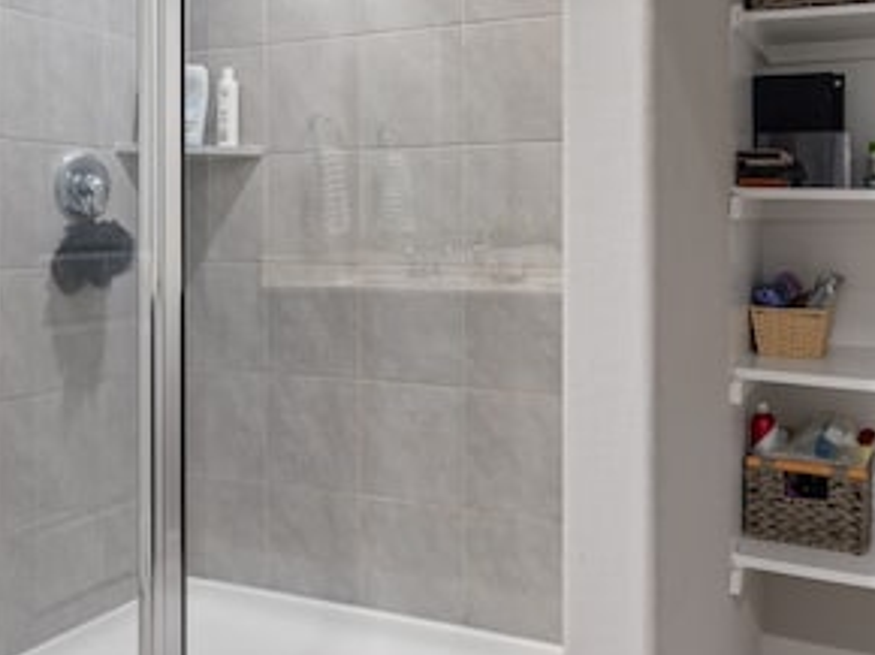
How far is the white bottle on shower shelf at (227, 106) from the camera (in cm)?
207.2
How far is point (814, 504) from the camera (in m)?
1.760
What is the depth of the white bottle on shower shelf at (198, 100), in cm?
187.6
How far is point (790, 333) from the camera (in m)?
1.843
